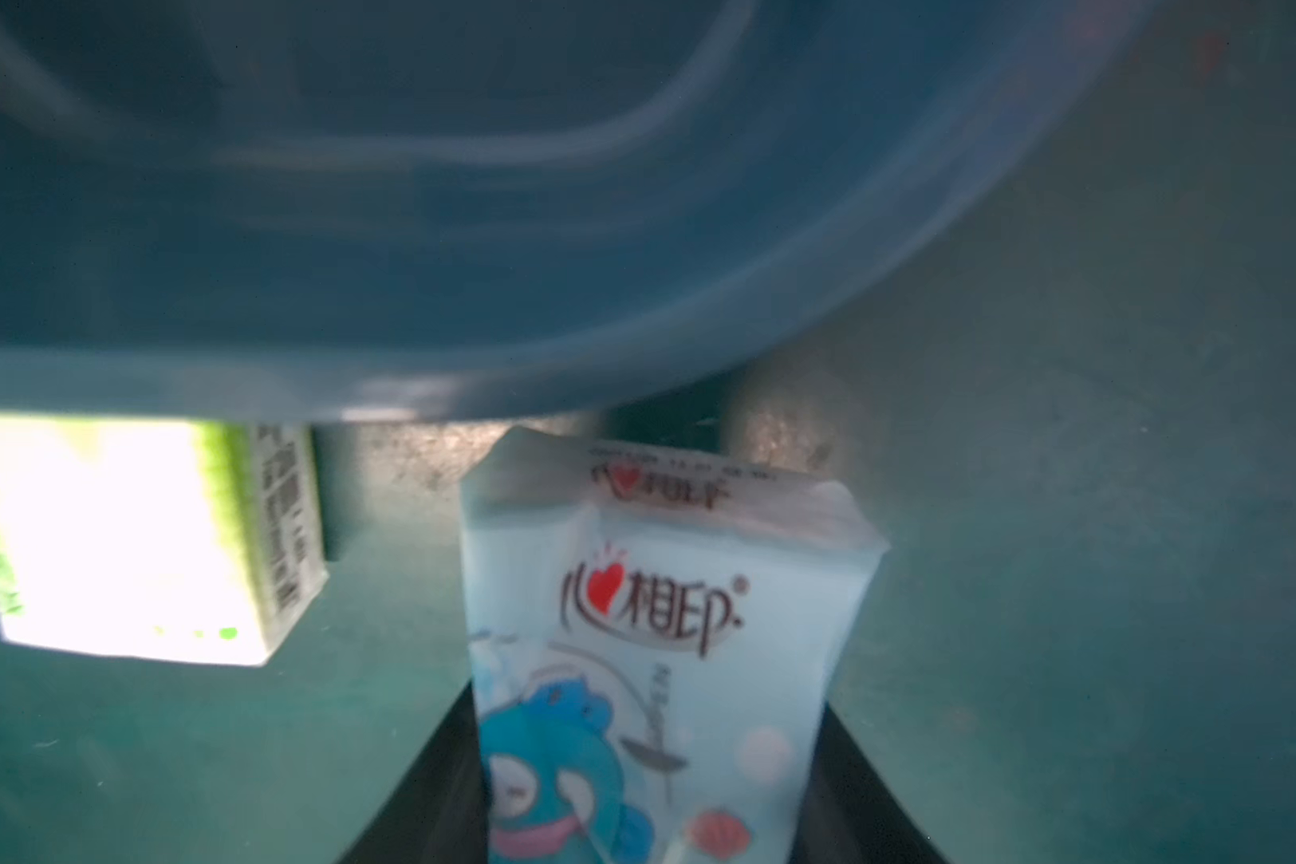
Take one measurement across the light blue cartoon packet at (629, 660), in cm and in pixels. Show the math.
Physical span ≈ 4.5 cm
Edges: (470, 660), (837, 660)
Span in the image = 837 - 470 = 367 px
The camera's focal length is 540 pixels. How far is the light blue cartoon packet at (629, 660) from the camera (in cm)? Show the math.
Depth = focal length * physical span / span in the image = 540 * 4.5 / 367 = 6.6 cm
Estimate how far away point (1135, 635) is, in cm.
12.9
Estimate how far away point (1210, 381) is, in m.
0.11
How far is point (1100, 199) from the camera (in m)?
0.10
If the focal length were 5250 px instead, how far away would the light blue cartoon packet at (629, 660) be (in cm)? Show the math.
Depth = focal length * physical span / span in the image = 5250 * 4.5 / 367 = 64.4 cm
